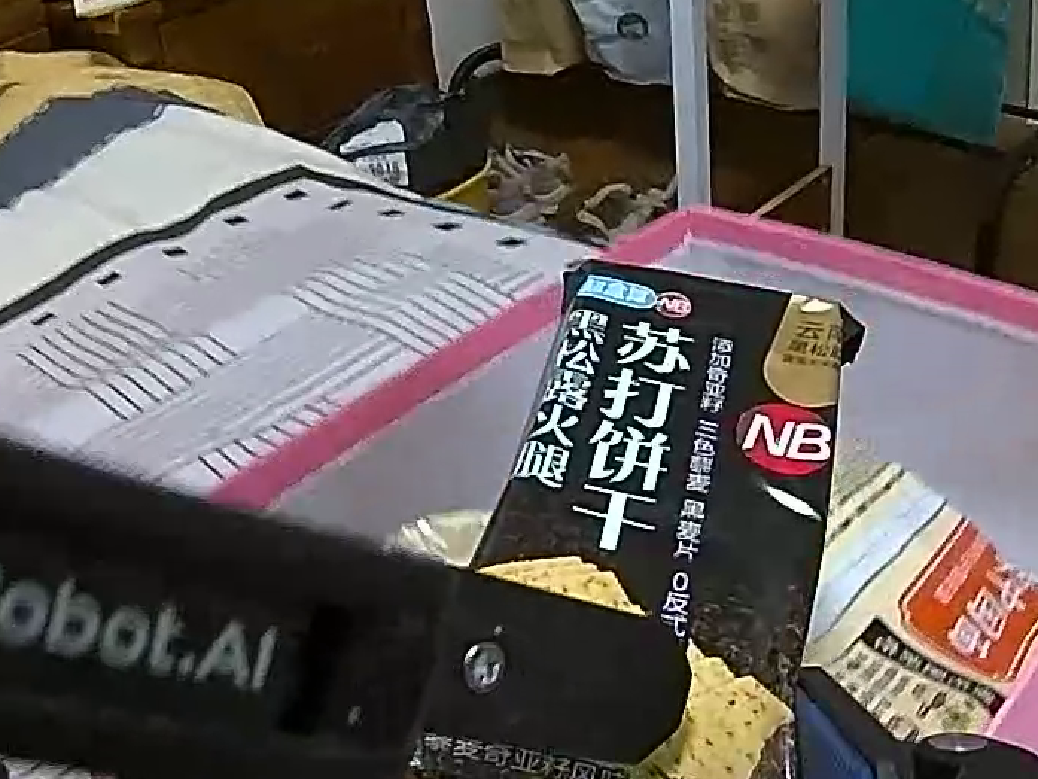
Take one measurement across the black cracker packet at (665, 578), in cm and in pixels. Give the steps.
Actual span ≈ 4.6 cm
Edge pixels: (487, 531), (810, 617)
Apparent span = √((810 - 487)² + (617 - 531)²) = 334 px
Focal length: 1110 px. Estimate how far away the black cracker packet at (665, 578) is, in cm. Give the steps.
Distance from the camera = focal length × actual span / apparent span = 1110 × 4.6 / 334 = 15.3 cm
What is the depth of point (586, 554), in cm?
15.1
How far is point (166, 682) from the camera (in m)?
0.067
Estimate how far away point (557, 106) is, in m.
1.887
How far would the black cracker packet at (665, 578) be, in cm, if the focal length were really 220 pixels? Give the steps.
Distance from the camera = focal length × actual span / apparent span = 220 × 4.6 / 334 = 3.0 cm
